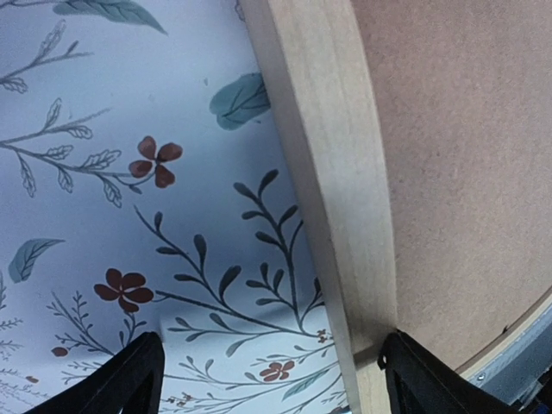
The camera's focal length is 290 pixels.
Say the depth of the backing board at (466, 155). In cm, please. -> The backing board at (466, 155) appears at a camera distance of 9.5 centimeters.
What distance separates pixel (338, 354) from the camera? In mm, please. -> Pixel (338, 354) lies at roughly 119 millimeters from the camera.
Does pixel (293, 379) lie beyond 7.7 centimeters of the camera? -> yes
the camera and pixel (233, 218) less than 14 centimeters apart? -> yes
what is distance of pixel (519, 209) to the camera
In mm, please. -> Seen from the camera, pixel (519, 209) lies at a depth of 114 millimeters.
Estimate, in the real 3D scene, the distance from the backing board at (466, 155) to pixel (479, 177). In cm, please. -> In the real scene, the backing board at (466, 155) and pixel (479, 177) are separated by 1.4 centimeters, point to point.
